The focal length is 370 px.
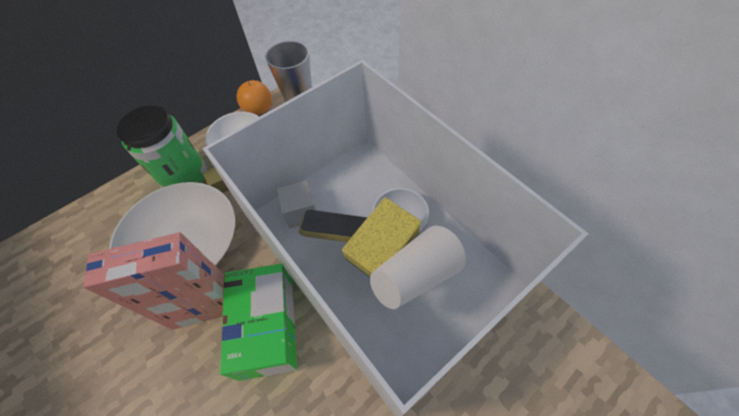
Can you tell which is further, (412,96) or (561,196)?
(412,96)

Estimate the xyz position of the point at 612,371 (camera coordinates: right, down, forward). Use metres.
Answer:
(0.311, 0.208, 0.469)

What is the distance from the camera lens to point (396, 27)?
2438 mm

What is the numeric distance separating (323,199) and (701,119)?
22.64 inches

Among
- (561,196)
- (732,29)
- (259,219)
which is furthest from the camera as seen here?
(561,196)

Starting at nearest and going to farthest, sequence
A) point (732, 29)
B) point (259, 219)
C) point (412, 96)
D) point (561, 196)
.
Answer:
1. point (259, 219)
2. point (732, 29)
3. point (561, 196)
4. point (412, 96)

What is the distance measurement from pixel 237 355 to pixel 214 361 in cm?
8.5

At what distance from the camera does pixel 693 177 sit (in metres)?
0.58

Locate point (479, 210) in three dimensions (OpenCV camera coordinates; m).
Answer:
(0.155, 0.003, 0.515)

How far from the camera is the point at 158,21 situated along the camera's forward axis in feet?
2.60

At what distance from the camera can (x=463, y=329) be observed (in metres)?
0.50

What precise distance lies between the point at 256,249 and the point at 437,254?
0.985 ft

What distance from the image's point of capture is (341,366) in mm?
484

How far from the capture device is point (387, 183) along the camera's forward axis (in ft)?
2.07

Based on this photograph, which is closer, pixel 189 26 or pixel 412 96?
pixel 189 26

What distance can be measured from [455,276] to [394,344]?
5.21 inches

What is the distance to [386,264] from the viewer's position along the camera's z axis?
1.331 feet

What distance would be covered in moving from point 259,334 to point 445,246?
0.25 m

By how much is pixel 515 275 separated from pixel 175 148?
547mm

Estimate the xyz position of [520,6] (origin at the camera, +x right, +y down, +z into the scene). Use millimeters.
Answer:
(264, -353, 642)

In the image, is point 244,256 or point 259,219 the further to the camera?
point 244,256

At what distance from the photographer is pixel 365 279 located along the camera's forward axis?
54.2 centimetres

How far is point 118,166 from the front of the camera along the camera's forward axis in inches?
37.30
